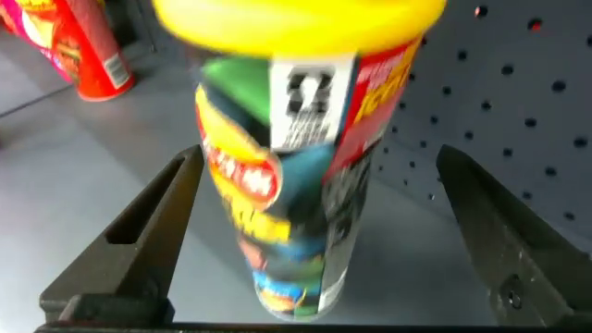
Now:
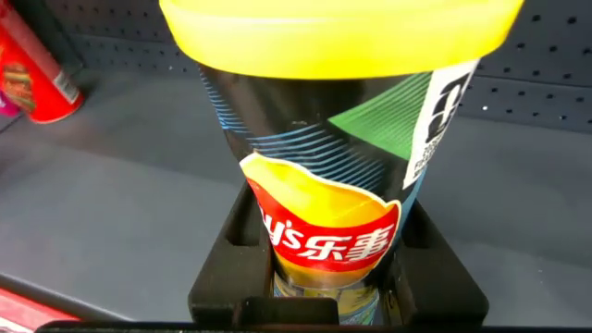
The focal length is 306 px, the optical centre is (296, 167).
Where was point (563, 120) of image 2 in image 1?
out of view
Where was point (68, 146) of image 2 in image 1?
[91, 131]
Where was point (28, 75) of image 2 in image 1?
[78, 52]
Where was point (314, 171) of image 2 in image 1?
moved
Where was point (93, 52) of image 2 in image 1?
[164, 39]
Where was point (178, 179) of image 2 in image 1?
hidden
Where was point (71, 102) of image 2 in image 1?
[117, 86]
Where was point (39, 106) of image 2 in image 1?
[83, 83]
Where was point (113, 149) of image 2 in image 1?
[125, 149]
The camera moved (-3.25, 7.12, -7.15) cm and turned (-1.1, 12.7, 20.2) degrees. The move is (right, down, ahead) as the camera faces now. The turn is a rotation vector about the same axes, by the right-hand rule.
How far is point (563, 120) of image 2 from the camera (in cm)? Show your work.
In image 1: out of view, so can't triangulate
Depth by eye ≈ 31.8 cm
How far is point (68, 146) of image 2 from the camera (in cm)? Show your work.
In image 1: (91, 131)
Lens distortion: small
Without the rotation = (91, 131) rotated by (1.1, -12.7, -20.2) degrees = (-26, 219)
Disparity in x = -26 − 68 = -94 px
Pixels from centre = -26 − 296 = -322 px
Depth = (focal length × move right − pixels from centre × move ahead) ÷ disparity = (306 × (-3.25) − (-322) × (-7.15)) ÷ (-94) = (-994.5 − 2302.3) ÷ (-94) = -3296.8 ÷ (-94) = 35.1 cm
